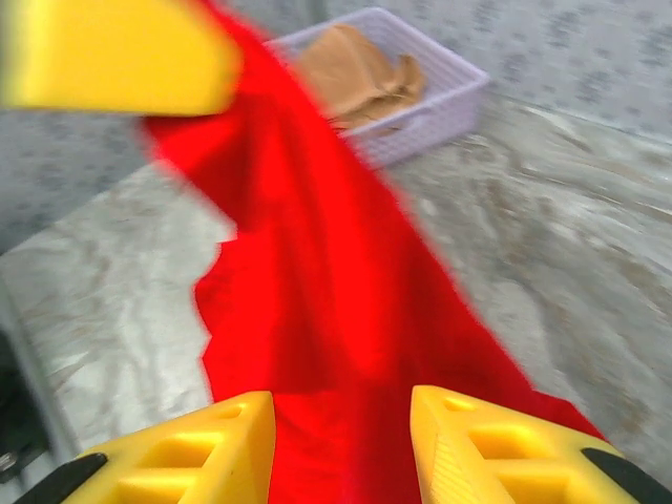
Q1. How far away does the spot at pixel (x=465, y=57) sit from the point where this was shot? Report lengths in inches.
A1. 26.2 in

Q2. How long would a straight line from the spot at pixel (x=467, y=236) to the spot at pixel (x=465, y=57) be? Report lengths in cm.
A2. 36.5 cm

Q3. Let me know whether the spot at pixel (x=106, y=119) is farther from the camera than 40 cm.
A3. Yes

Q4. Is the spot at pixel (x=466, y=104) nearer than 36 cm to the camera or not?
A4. No

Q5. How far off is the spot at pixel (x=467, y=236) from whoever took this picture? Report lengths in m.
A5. 0.468 m

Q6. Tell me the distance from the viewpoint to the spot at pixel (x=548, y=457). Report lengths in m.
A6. 0.062 m

